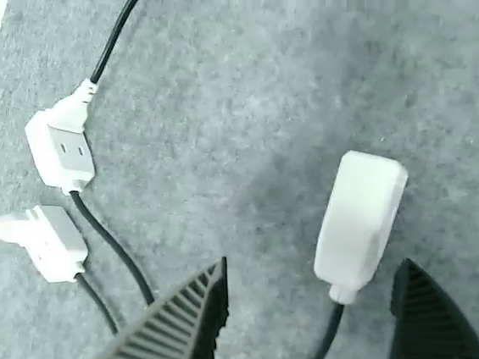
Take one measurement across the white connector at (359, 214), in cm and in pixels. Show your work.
True span ≈ 5.3 cm
Edges: (333, 299), (378, 155)
Span in the image = √((378 − 333)² + (299 − 155)²) = 151 px
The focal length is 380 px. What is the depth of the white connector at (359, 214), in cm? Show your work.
Depth = focal length × true span / span in the image = 380 × 5.3 / 151 = 13.3 cm
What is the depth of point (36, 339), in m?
0.237
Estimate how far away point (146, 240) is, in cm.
19.3
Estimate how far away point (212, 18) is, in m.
0.172
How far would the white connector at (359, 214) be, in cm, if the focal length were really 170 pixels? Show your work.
Depth = focal length × true span / span in the image = 170 × 5.3 / 151 = 6.0 cm
